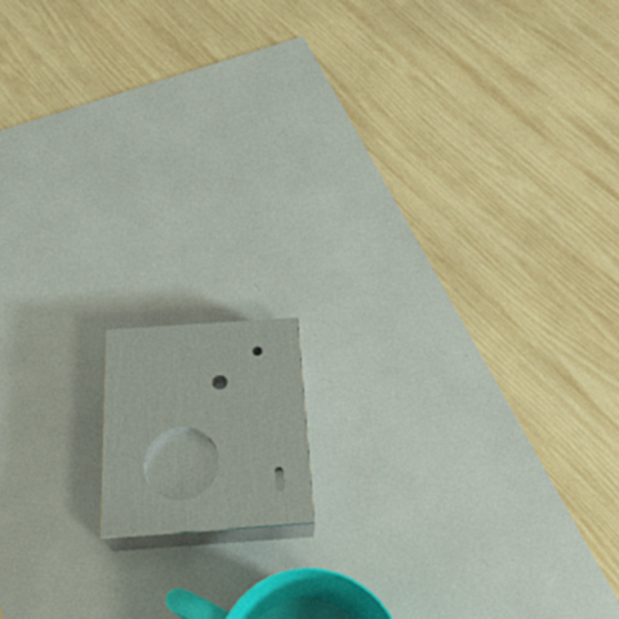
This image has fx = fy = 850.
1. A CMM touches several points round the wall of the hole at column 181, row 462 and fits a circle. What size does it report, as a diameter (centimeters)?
3.7 centimetres
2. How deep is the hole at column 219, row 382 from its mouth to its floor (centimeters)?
1.0 centimetres
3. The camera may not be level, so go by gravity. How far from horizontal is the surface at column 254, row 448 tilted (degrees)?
0°
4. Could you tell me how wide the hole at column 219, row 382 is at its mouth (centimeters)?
0.8 centimetres
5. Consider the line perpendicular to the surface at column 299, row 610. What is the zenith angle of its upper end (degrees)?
0°
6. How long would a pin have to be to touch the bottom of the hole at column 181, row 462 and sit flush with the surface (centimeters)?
0.7 centimetres
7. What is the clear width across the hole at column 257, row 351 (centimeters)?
0.5 centimetres
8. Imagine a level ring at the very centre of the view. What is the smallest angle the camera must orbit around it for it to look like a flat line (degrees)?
64°
